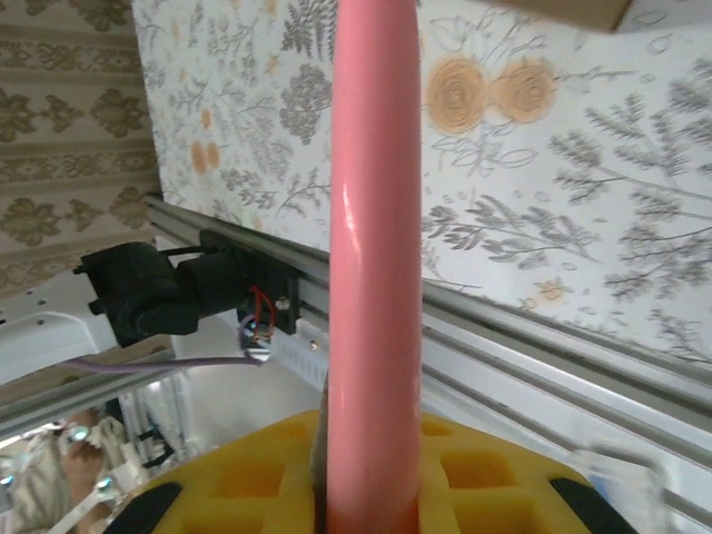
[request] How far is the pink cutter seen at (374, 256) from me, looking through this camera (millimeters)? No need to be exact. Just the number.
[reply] 62
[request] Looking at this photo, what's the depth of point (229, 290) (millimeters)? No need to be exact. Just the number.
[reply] 437
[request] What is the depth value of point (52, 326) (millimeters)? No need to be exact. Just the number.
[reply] 331
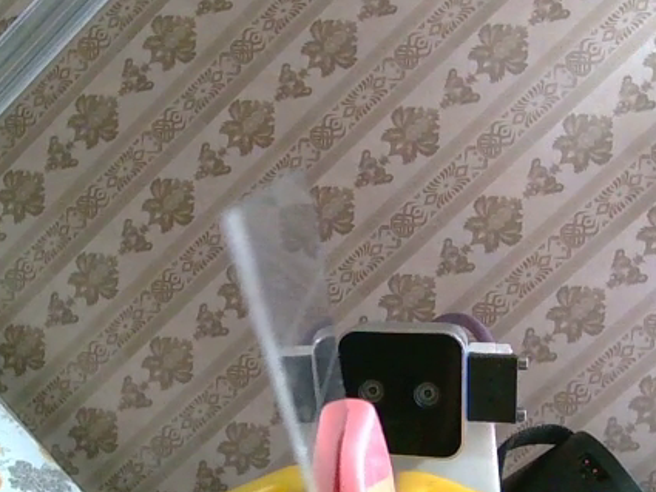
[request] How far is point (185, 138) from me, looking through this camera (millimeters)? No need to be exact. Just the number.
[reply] 744
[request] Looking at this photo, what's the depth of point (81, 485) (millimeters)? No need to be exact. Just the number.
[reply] 756
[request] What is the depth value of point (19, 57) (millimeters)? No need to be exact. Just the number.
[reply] 755
